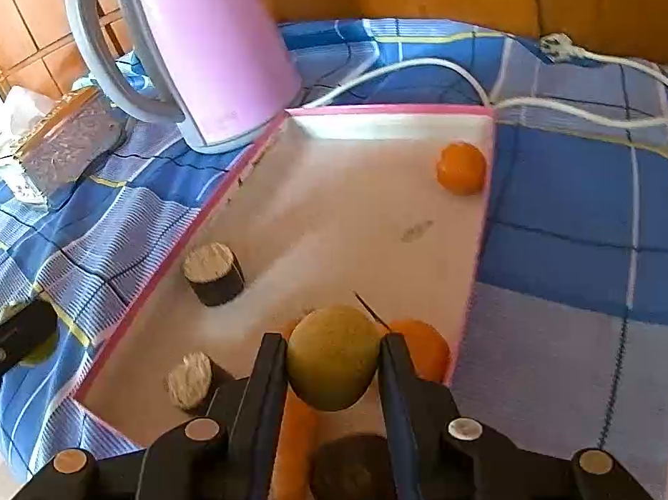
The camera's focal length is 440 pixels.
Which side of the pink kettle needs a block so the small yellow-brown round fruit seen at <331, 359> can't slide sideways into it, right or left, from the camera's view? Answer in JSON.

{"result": "right"}

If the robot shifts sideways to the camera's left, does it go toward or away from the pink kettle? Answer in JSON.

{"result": "toward"}

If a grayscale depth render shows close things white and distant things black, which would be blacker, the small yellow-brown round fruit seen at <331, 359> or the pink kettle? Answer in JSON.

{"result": "the pink kettle"}

